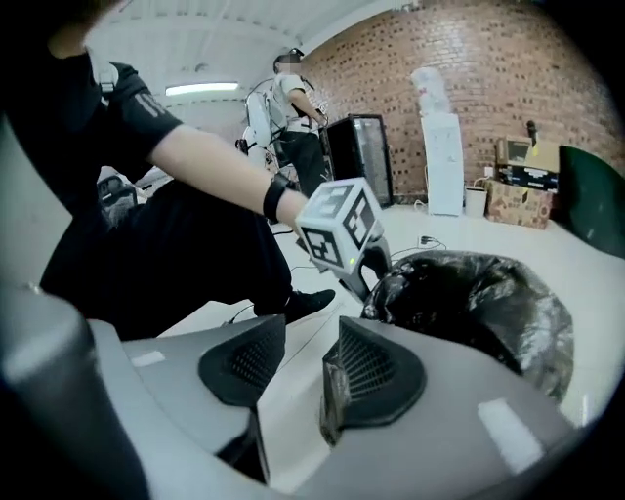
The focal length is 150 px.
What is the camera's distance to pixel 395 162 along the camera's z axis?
1462 millimetres

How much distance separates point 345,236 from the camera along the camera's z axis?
0.143 metres

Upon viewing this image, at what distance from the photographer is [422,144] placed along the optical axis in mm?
1170

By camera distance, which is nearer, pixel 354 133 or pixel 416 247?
pixel 416 247

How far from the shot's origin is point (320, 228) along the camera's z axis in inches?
5.85

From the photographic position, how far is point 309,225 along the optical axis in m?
0.160

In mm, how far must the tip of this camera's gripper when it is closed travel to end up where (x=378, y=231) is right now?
141

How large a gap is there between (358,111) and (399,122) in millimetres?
529

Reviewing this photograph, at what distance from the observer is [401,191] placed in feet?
5.177

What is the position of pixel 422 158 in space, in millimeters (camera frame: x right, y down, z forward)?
(1196, -935, 1246)

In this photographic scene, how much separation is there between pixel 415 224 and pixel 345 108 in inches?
66.67

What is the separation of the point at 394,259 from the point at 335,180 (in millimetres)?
1343

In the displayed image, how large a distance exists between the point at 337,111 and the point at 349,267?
7.543ft

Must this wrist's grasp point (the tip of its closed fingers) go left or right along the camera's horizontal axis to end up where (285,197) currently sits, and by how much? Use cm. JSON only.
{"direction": "left", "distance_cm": 3.3}

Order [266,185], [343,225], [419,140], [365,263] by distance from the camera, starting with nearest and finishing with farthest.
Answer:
[343,225] → [266,185] → [365,263] → [419,140]

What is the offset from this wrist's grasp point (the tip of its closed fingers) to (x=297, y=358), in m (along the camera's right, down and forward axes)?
(-0.040, 0.304, 0.283)

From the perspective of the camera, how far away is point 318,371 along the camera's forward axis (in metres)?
0.341

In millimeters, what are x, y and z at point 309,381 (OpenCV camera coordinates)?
(-10, 380, 320)

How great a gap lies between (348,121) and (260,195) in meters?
1.638

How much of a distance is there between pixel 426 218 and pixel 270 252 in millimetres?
1333

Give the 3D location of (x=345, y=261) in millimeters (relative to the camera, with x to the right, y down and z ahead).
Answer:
(35, 18, 155)

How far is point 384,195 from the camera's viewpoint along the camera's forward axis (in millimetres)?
1593

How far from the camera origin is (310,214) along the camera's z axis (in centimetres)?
16.4

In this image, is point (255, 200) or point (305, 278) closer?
point (255, 200)

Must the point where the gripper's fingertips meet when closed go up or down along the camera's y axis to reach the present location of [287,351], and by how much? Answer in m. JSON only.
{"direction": "down", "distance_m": 0.298}

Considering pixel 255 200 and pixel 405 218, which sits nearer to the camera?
pixel 255 200

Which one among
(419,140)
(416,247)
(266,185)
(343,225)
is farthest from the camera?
(419,140)
